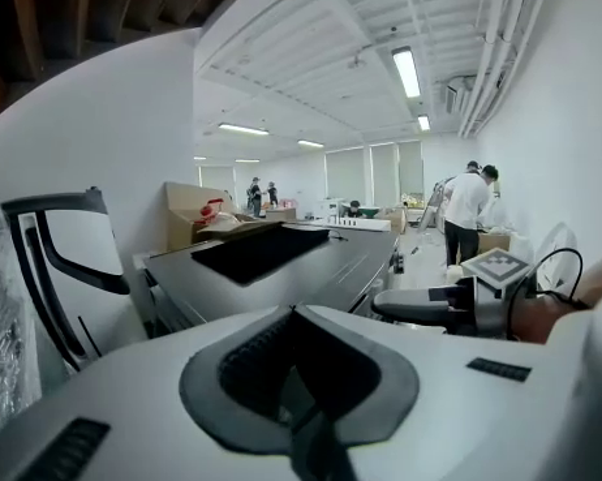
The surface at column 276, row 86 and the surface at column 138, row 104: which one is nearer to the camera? surface at column 138, row 104
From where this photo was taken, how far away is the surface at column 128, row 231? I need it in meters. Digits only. 1.03
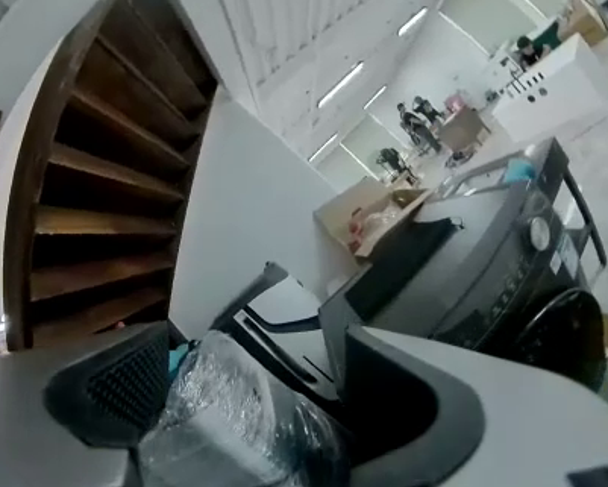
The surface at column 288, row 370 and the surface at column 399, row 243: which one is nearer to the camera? surface at column 399, row 243
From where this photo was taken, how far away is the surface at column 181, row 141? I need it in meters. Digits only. 1.45
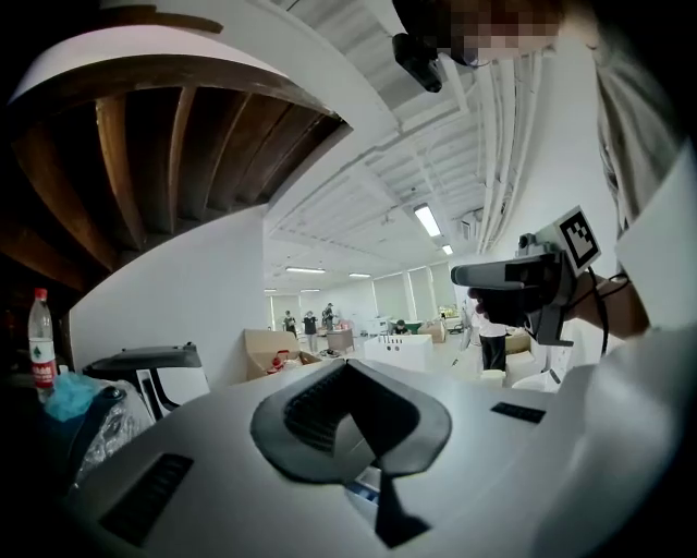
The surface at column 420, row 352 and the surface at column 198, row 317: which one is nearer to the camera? surface at column 198, row 317
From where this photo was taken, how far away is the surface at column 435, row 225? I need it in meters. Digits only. 2.25
